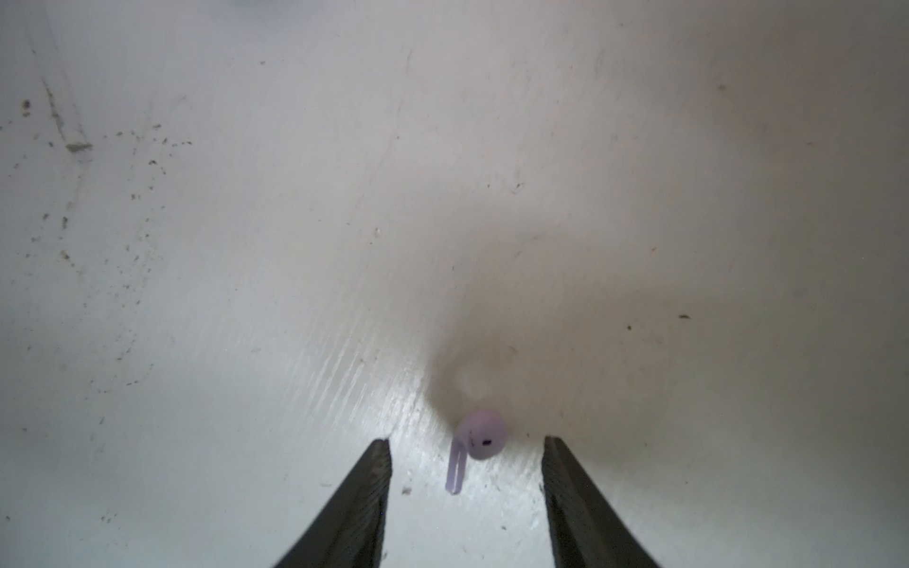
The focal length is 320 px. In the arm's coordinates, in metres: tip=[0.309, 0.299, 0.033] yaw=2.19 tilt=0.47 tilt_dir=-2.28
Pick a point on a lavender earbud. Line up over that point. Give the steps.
Lavender earbud: pixel (481, 432)
Spot straight below the gripper: (469, 423)
Gap right in the image: about 0.004 m
Gap up in the image: about -0.003 m
Image right, in the arm's axes = (cos(yaw), sin(yaw)) = (cos(2.19), sin(2.19)) = (-0.580, 0.814)
Image up, in the arm's axes = (-sin(yaw), cos(yaw)) = (-0.814, -0.580)
Move = gap right * image right + gap up * image up = 0.004 * (-0.580, 0.814) + (-0.003) * (-0.814, -0.580) = (0.000, 0.005) m
New position = tip + move = (0.309, 0.299) + (0.000, 0.005) = (0.309, 0.304) m
Distance to move = sqrt(0.000^2 + 0.005^2) = 0.005 m
Lined up before moving (within 0.02 m)? 0.005 < 0.02, so yes
